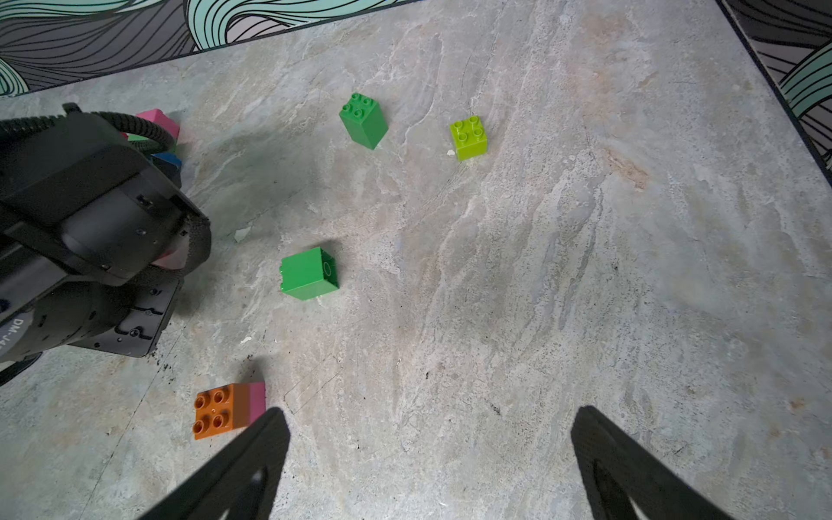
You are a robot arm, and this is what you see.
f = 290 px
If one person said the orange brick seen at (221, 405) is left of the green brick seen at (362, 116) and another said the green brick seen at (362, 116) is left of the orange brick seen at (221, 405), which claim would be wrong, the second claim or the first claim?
the second claim
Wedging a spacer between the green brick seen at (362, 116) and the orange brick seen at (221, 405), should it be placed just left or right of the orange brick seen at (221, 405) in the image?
right
